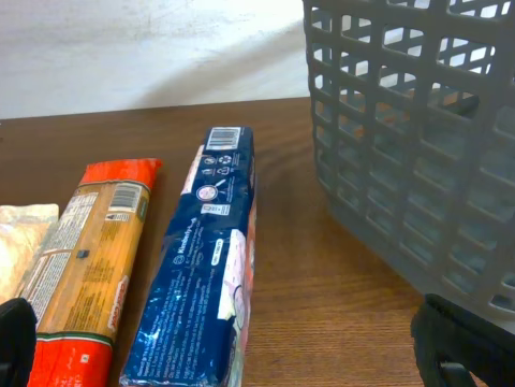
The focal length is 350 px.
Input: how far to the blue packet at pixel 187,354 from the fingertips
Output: approximately 0.097 metres
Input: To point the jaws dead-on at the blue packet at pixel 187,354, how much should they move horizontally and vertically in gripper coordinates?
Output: 0.026 metres to the left / 0.078 metres down
